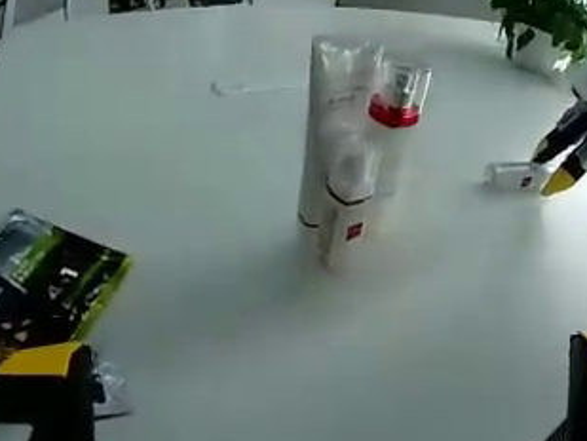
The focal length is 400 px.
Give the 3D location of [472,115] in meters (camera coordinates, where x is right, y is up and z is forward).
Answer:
(0.301, 0.173, 0.612)

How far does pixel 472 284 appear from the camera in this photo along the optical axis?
0.331 metres

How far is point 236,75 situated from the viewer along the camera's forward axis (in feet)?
2.079

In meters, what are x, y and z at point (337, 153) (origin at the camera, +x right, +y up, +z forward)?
(0.030, 0.047, 0.276)

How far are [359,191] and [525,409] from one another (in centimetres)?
20.8

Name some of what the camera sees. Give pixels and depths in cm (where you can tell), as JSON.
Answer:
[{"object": "tall pale tube", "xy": [331, 126], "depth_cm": 26.9}, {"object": "round white table", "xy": [234, 331], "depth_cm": 28.3}, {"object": "clear cap", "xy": [405, 86]}, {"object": "bottle", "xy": [517, 175], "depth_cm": 43.7}]

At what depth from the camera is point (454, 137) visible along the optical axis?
21.29 inches

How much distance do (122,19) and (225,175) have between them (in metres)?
0.735

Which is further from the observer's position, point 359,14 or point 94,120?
point 359,14

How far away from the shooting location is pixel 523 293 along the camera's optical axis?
323mm

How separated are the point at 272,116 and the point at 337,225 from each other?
0.927ft

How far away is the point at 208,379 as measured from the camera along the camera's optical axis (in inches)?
9.92

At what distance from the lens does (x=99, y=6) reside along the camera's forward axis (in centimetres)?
188.0

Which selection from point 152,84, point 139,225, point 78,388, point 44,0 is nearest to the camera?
point 78,388

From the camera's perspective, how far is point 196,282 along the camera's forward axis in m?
0.314

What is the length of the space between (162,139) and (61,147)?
133 mm

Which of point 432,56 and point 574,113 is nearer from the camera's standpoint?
point 574,113

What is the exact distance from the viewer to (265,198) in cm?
40.0
